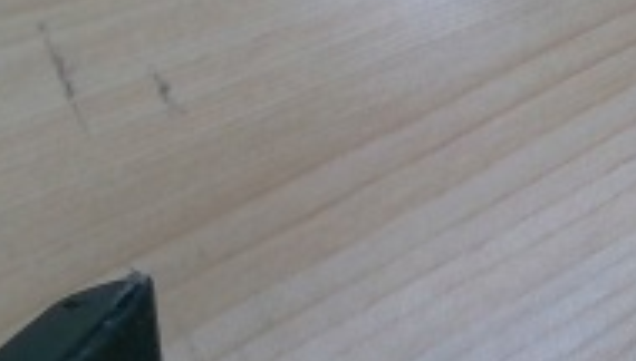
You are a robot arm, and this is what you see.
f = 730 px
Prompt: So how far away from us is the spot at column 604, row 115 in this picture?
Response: 173 mm

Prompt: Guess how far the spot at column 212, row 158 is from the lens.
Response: 174 mm

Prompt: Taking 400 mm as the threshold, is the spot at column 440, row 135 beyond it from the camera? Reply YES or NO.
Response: NO

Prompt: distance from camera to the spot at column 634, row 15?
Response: 193 mm

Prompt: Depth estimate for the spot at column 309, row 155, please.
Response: 172 mm

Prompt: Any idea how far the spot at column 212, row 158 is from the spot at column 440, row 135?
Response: 54 mm

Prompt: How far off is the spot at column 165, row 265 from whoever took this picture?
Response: 157 mm

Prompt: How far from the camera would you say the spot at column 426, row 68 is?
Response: 186 mm

